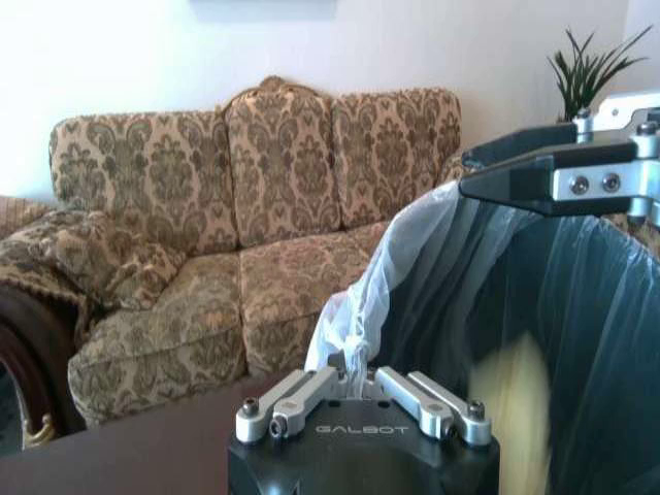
The distance from the camera to the point at (583,338) exceeds that to the bag near (356,326) by 0.04m.
The point at (491,89) lies at roughly 2.26m from the camera.
The straight-line distance between the point at (583,338) and the bag near (356,326) is 0.19m.
The point at (609,86) lies at roughly 2.49m from the camera.
distance from the point at (10,216) to the point at (129,121) is roughly 0.54m
The vector from the point at (236,166) to the point at (491,89) has a length of 1.74m.
Behind the point at (479,248), at a greater camera distance, sits the point at (10,216), by 1.11m.
